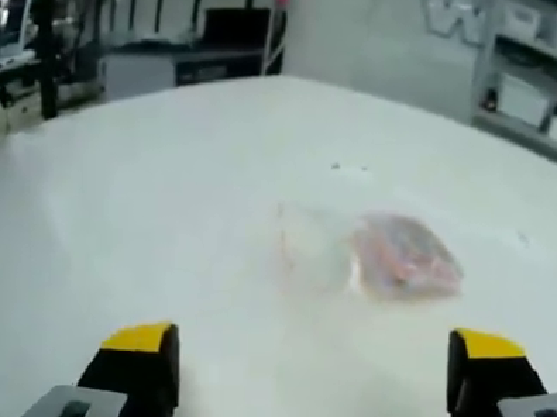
Please determine how far apart the desk at x=119, y=224 and point x=443, y=213 are. In millimeters, please. 286
Which is the far one, the desk at x=119, y=224 or point x=339, y=366? desk at x=119, y=224
Roughly how far is point x=89, y=245 from point x=332, y=193 in the actual scene in millimeters? 207
how far away is point x=114, y=124 from the camera in this shot
In millimeters, please. 377
